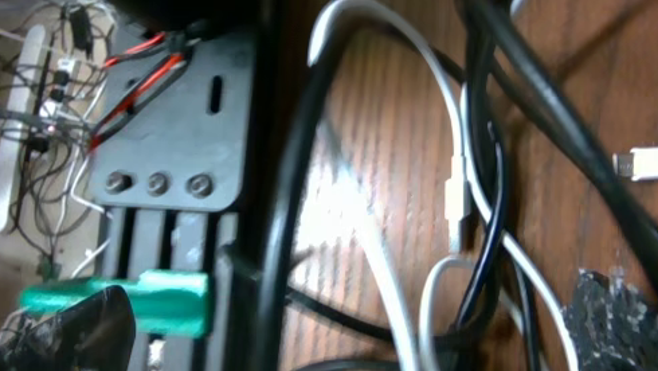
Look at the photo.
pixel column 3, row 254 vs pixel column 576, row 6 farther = Pixel column 3, row 254
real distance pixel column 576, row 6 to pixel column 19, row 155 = 143.5 centimetres
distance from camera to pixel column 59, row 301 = 16.1 centimetres
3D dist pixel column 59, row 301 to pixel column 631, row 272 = 20.1 centimetres
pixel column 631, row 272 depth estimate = 14.5 centimetres
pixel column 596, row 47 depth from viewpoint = 15.8 centimetres
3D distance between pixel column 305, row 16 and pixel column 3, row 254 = 134.9 centimetres
